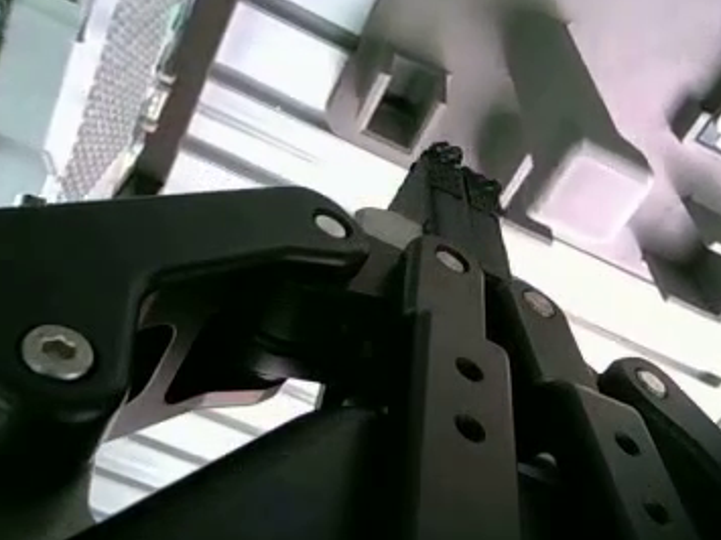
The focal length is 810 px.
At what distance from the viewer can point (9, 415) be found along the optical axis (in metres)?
0.068

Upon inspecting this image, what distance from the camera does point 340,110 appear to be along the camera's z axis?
36.9 cm

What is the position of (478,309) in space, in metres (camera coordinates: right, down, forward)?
(0.016, 0.005, 0.108)

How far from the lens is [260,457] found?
77 mm

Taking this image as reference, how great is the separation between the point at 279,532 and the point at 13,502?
2.4 centimetres

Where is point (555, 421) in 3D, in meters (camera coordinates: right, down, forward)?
(0.024, 0.018, 0.098)

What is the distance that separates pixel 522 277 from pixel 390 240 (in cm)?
29.7

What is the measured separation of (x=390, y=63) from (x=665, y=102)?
0.125 meters

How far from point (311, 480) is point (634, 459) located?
0.125ft

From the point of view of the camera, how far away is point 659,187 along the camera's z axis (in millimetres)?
376

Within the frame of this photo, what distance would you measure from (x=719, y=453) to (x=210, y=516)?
72 mm

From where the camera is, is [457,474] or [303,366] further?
[303,366]

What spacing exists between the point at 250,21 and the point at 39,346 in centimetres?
30.4

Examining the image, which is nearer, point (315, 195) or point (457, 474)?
point (457, 474)

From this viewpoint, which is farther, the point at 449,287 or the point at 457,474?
the point at 449,287

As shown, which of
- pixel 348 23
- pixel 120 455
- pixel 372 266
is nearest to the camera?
pixel 372 266

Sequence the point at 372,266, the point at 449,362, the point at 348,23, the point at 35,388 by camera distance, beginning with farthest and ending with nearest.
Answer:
the point at 348,23 → the point at 372,266 → the point at 449,362 → the point at 35,388

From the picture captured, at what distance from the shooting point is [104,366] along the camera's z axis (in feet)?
0.245

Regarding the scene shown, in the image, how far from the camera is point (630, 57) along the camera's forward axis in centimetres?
34.4

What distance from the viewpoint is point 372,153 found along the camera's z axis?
381 mm

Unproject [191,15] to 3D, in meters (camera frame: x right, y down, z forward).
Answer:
(-0.070, -0.106, 0.336)

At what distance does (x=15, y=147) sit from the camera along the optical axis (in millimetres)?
207

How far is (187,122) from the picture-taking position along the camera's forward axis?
0.362m
